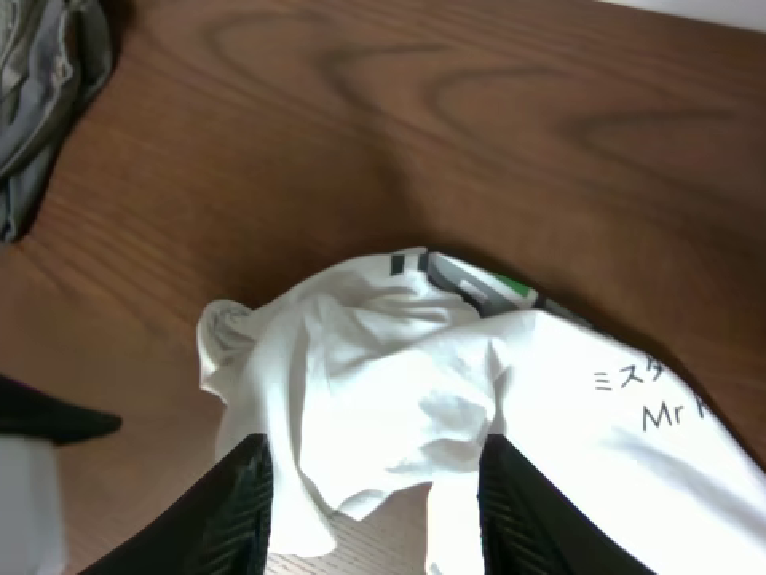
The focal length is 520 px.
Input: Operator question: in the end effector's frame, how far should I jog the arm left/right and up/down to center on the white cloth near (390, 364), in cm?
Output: It's 0.6cm to the right and 7.9cm down.
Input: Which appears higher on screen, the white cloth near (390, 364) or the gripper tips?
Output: In the picture, the white cloth near (390, 364) appears higher than the gripper tips.
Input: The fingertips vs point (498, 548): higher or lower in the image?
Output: In the image, the fingertips appear higher than point (498, 548).
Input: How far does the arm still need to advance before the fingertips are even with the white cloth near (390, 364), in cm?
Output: 15.7cm more.
